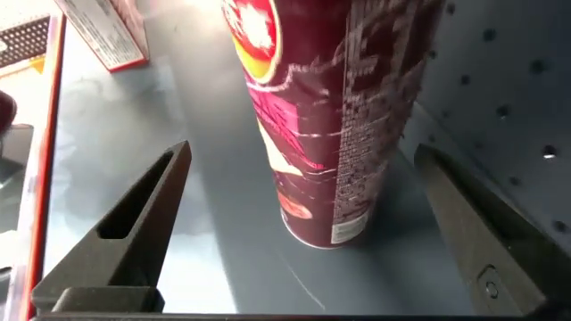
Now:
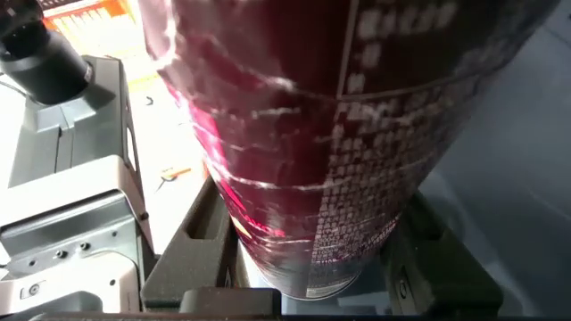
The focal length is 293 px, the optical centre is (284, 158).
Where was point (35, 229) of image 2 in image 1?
out of view
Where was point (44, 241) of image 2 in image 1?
out of view
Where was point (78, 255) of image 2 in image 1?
out of view
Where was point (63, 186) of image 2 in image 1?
out of view
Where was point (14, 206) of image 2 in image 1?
out of view
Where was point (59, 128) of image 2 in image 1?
out of view
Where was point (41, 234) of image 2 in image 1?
out of view
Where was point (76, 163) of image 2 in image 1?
out of view
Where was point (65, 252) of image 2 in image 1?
out of view
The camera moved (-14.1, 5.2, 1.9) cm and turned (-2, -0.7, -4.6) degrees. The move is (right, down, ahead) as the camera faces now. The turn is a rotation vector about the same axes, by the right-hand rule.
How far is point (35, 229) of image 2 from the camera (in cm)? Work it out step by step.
Match in image 1: out of view, so can't triangulate
Depth ≈ 30.4 cm
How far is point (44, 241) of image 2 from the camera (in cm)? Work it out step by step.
Match in image 1: out of view, so can't triangulate
Depth ≈ 31.4 cm
